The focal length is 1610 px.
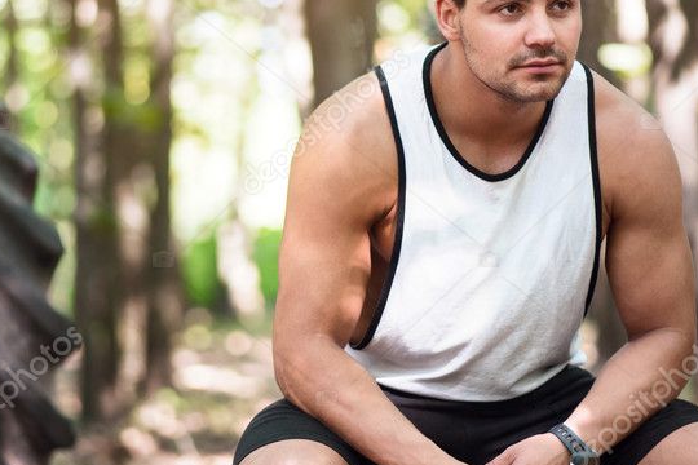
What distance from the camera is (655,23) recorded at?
1100cm

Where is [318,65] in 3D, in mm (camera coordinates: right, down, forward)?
(-176, -971, 9343)

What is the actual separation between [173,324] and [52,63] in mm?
17240

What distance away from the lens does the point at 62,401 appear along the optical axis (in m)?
17.1

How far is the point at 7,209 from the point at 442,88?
174 cm

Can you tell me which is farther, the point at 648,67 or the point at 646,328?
the point at 648,67

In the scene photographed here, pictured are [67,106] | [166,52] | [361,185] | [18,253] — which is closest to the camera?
[361,185]

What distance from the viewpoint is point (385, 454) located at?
3.30m

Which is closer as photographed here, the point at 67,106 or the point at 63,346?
the point at 63,346

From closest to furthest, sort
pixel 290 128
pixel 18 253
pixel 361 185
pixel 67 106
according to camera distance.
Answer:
1. pixel 361 185
2. pixel 18 253
3. pixel 67 106
4. pixel 290 128

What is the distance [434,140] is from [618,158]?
412mm

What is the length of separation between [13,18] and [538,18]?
55.2 ft

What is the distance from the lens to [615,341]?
13329mm

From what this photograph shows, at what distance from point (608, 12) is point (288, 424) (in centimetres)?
1697

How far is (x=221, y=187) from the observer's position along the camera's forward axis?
55.7m

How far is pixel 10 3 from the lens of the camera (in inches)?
746

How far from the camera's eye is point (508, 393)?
3626 millimetres

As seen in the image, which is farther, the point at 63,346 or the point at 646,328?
the point at 63,346

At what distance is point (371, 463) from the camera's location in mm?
3379

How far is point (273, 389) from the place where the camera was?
60.7 feet

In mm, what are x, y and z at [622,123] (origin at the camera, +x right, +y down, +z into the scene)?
(616, -247, 3679)

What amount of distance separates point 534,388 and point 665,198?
0.51m

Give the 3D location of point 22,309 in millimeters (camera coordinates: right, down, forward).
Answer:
(-977, 231, 4791)
